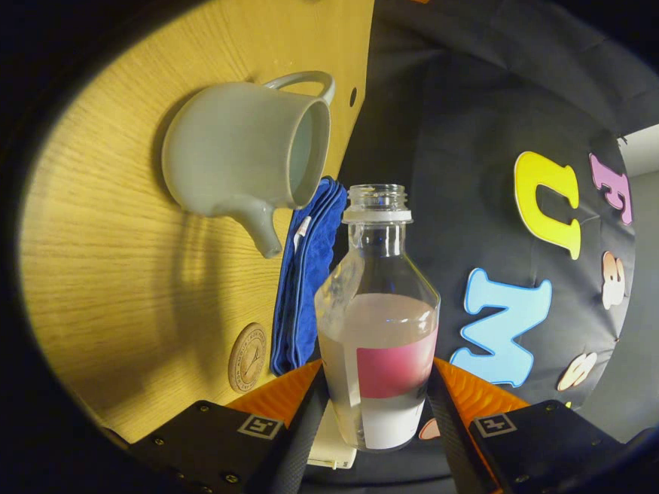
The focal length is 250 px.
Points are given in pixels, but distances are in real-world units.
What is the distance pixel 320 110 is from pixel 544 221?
545 millimetres

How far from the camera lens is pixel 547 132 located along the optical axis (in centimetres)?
38.7

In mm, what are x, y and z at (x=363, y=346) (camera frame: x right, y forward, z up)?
(10, 75, -38)

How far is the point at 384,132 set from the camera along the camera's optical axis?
0.456m

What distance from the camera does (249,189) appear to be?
0.256 feet

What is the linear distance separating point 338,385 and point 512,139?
2.104 feet

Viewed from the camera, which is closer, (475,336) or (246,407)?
(246,407)

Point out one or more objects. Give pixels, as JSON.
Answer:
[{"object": "water bottle", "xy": [378, 319]}]

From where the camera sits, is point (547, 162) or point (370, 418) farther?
point (547, 162)

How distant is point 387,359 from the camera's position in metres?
0.074

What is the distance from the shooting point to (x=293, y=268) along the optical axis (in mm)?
280

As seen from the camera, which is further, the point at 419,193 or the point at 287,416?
the point at 419,193

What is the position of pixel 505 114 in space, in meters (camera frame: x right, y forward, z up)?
(0.431, 0.407, 0.413)

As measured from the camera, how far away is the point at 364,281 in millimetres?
84

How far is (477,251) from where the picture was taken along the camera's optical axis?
1.268 feet

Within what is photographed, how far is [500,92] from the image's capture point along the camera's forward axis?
16.39 inches

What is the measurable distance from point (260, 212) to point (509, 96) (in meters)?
0.790

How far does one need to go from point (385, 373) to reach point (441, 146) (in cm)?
50.4
